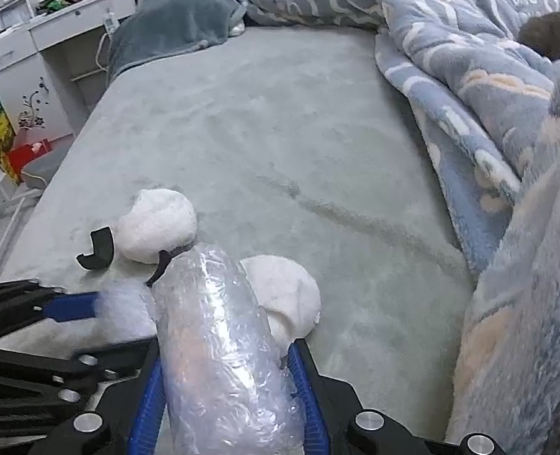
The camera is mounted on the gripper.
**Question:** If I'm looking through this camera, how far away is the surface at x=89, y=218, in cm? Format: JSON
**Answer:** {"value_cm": 36.9}

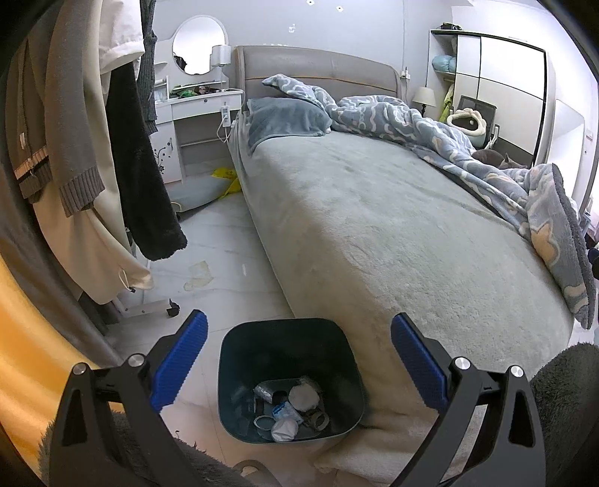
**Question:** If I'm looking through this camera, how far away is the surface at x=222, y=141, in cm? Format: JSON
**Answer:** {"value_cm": 157.8}

